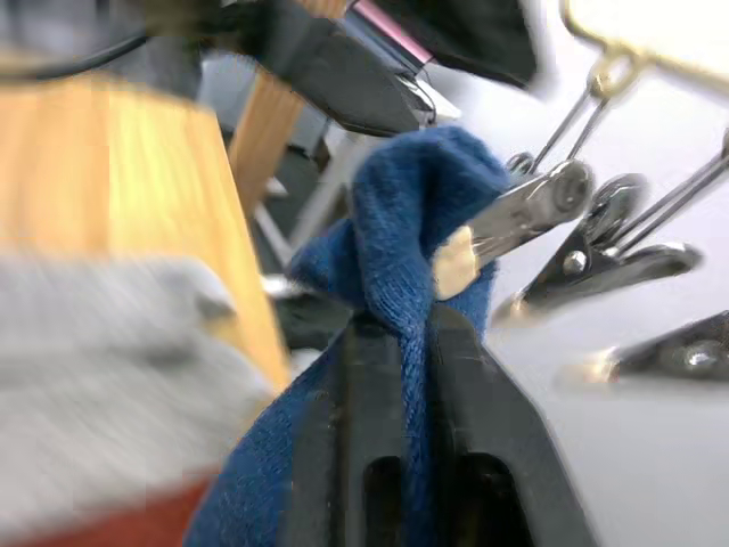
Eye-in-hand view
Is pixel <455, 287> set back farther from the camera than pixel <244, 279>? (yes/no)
no
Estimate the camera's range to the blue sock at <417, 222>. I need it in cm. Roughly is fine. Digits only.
9
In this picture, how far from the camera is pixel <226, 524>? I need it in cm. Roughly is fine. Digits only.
8
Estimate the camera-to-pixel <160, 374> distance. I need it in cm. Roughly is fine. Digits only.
25
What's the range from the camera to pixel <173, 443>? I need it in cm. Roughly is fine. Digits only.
23
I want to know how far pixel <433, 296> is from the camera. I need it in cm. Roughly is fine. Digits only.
8
